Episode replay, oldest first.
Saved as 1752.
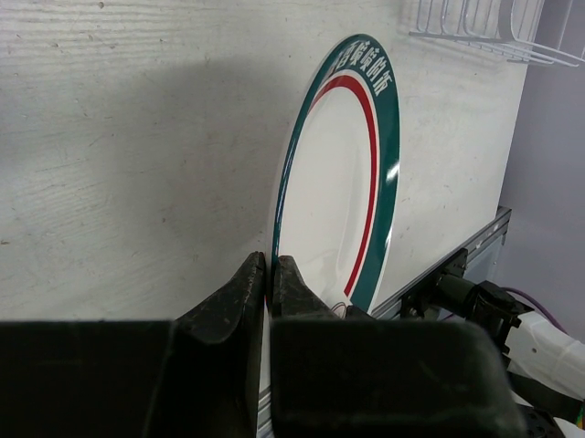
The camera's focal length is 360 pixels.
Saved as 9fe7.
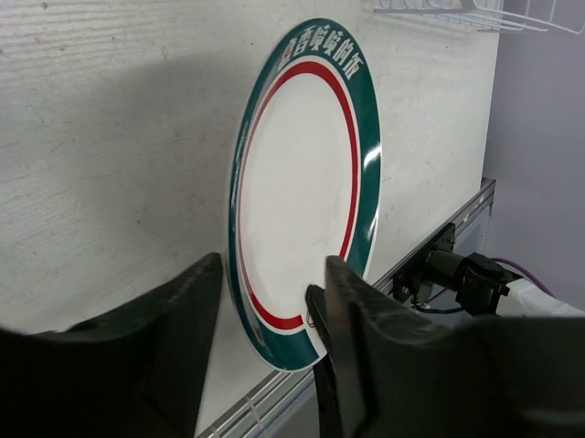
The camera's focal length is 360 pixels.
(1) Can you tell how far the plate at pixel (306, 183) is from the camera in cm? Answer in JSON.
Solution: {"value_cm": 23.4}
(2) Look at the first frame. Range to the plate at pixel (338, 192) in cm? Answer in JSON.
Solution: {"value_cm": 24.2}
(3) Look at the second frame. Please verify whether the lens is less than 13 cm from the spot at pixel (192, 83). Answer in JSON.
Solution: {"value": false}
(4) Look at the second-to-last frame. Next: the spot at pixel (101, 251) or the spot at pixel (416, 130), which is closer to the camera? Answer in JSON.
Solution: {"value": "spot at pixel (101, 251)"}
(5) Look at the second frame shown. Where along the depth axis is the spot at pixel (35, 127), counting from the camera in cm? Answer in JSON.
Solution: {"value_cm": 20.5}
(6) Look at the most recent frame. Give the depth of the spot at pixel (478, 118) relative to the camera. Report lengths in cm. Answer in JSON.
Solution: {"value_cm": 63.8}
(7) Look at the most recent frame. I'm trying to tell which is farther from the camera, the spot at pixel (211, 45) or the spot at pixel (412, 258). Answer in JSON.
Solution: {"value": "spot at pixel (412, 258)"}
